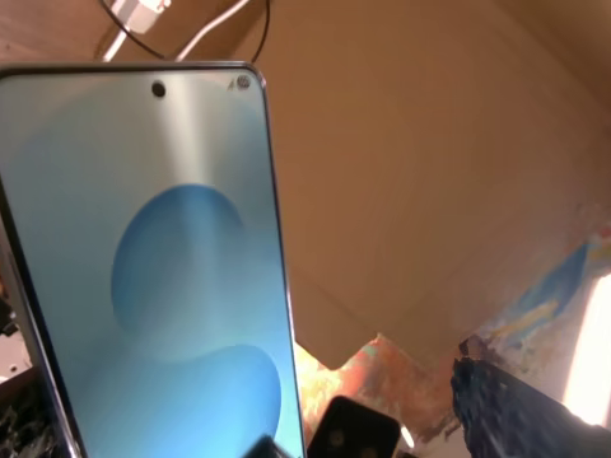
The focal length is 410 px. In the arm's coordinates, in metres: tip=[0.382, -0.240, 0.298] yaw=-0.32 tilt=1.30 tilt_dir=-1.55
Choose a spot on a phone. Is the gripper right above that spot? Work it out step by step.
Phone: pixel (116, 152)
Where the gripper would land: (176, 296)
Error right in the image ≈ 0.018 m, ignoring height (the point only appears left of the landing spot because of the viewpoint)
Error up in the image ≈ 0.012 m
Image right, in the arm's axes = (cos(yaw), sin(yaw)) = (cos(-0.32), sin(-0.32)) = (0.949, -0.315)
Image up, in the arm's axes = (-sin(yaw), cos(yaw)) = (0.315, 0.949)
Move = error right · image right + error up · image up = 0.018 · (0.949, -0.315) + 0.012 · (0.315, 0.949) = (0.021, 0.006) m
Goal = tip + move = (0.382, -0.240) + (0.021, 0.006) = (0.403, -0.234) m
Distance to move = √(0.021² + 0.006²) = 0.022 m
Lined up (within 0.02 m)? 0.022 ≥ 0.02, so no
